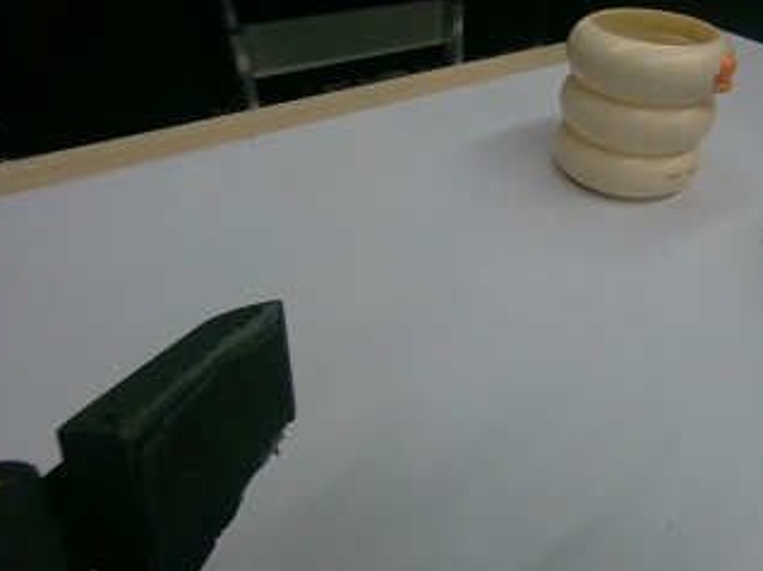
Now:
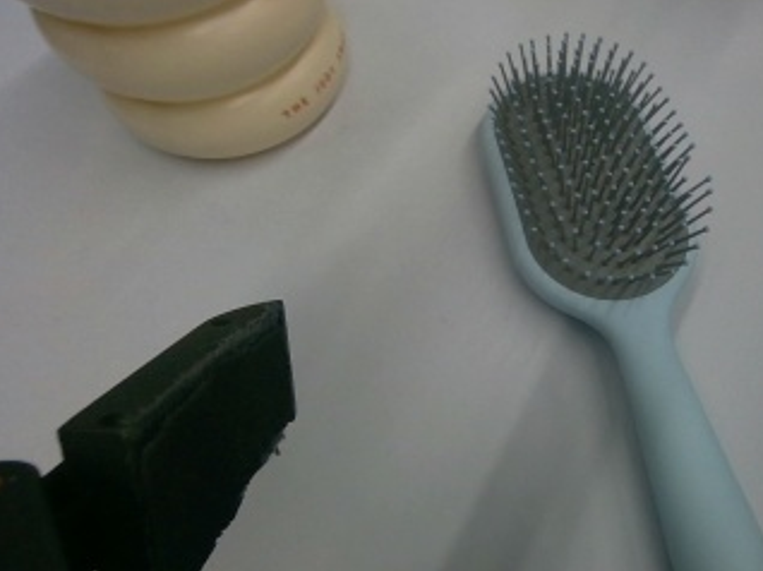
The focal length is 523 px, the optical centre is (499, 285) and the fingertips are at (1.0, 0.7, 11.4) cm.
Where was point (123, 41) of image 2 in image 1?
[594, 100]
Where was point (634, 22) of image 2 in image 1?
out of view
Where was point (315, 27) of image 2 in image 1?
[695, 144]
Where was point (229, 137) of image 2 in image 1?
[622, 179]
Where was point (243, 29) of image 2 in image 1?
[665, 125]
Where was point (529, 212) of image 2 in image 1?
out of view
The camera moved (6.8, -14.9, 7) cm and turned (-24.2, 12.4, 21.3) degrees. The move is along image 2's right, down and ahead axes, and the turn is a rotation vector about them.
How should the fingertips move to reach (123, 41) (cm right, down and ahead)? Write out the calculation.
In image 1: (594, 100)
Lens distortion: small
With the camera's turn undone = (594, 100) rotated by (24.2, -12.4, -21.3) degrees = (346, -217)
Parallax in y = -217 − 41 = -258 px
Pixels from centre = -217 − 285 = -502 px
Depth = (focal length × move down − pixels from centre × move ahead) ÷ parallax = (523 × (-14.9) − (-502) × 7) ÷ (-258) = (-7792.7 − (-3514)) ÷ (-258) = -4278.7 ÷ (-258) = 16.6 cm
Right of the camera ≈ -12.1 cm
Down from the camera ≈ -7.8 cm
Offset = (right, down, depth) − fingertips = (-12.1, -7.8, 16.6) − (1.0, 0.7, 11.4) = (-13.1, -8.5, 5.2) cm
Would the fingertips close on that exact spot? no
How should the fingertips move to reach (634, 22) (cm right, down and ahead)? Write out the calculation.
In image 1: out of view, so can't triangulate
Depth by eye ≈ 26.8 cm
Right of the camera = (x − centre x) × depth ÷ focal length = (634 − 499) × 26.8 ÷ 523 = 6.9 cm
Down from the camera = (y − centre y) × depth ÷ focal length = (22 − 285) × 26.8 ÷ 523 = -13.5 cm
Offset = (right, down, depth) − fingertips = (6.9, -13.5, 26.8) − (1.0, 0.7, 11.4) = (5.9, -14.2, 15.4) cm
Would the fingertips close on that exact spot? no
